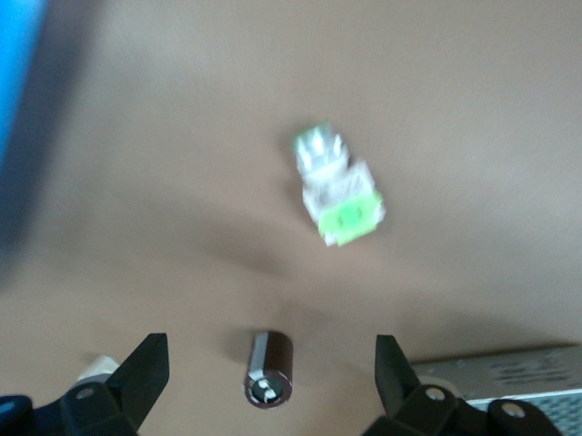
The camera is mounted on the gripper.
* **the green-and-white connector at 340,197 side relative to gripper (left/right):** Right
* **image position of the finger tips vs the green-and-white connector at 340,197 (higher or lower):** Lower
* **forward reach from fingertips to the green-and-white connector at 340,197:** 3.0 centimetres
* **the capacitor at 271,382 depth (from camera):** 20.7 centimetres
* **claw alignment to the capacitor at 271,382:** Left 0.3 centimetres; down 3.7 centimetres
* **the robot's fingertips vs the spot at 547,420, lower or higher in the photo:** Higher
